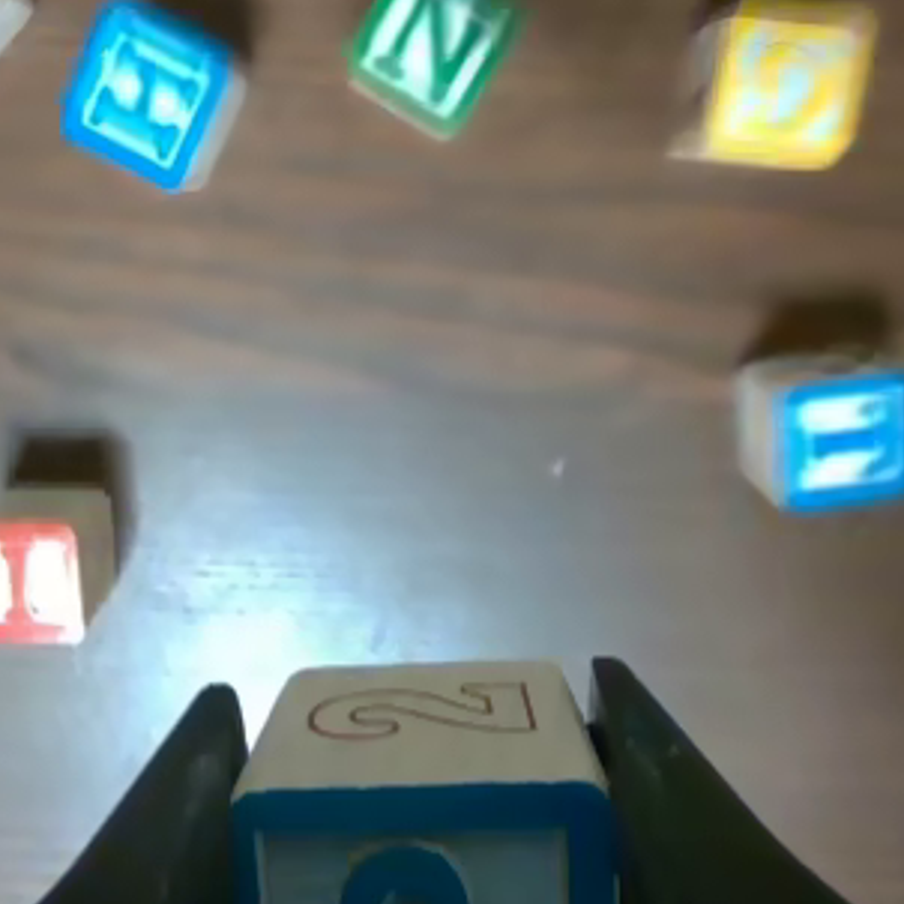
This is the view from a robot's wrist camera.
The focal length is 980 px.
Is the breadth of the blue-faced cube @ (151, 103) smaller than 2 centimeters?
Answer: no
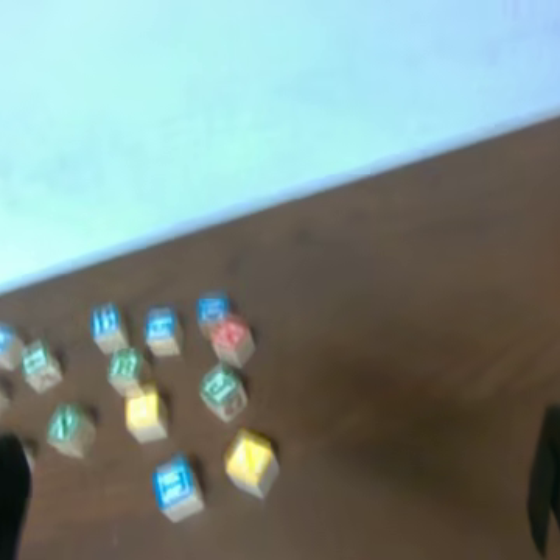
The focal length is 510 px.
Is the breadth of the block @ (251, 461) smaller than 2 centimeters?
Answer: no
